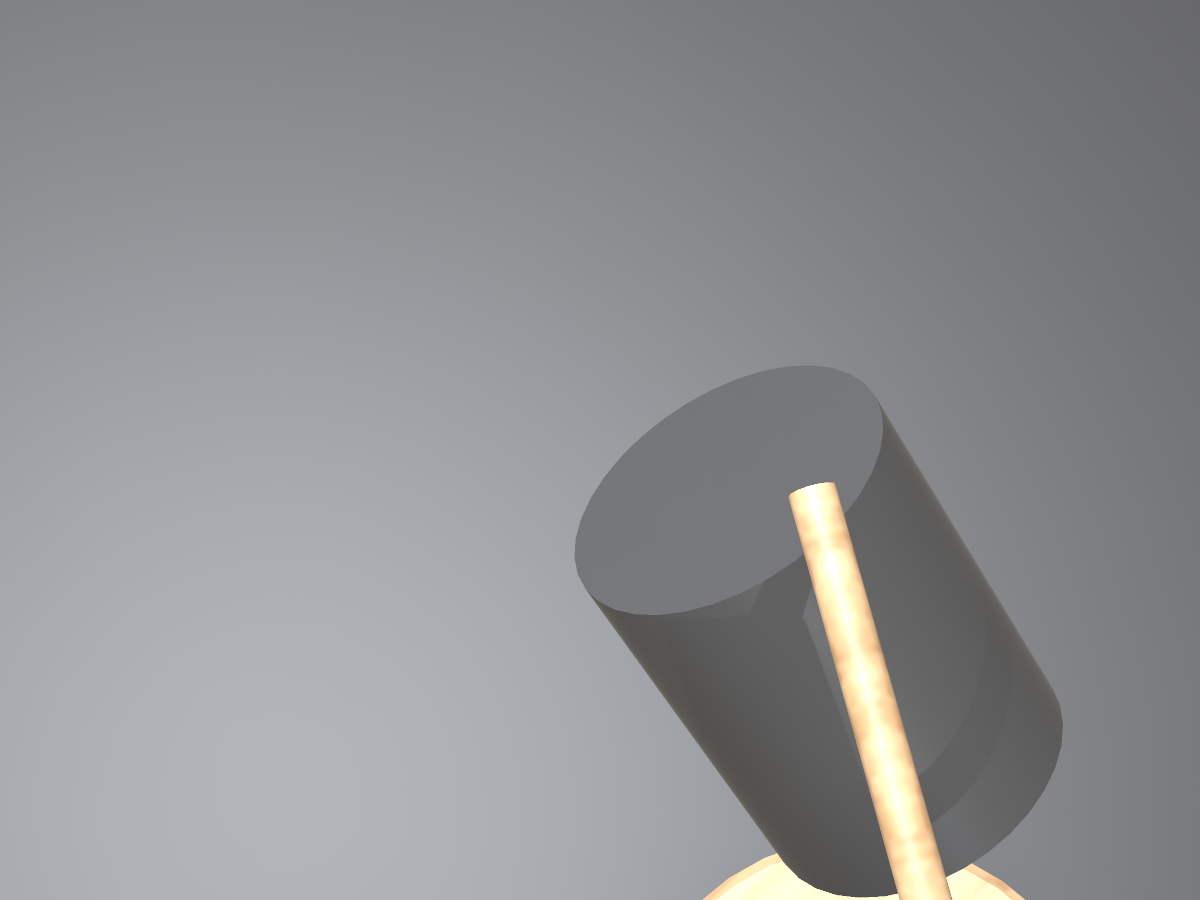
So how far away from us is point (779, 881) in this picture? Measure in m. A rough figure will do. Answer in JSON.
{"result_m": 0.74}
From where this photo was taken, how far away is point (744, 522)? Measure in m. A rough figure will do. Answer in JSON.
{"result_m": 0.56}
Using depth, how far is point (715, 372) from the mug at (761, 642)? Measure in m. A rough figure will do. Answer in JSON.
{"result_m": 0.26}
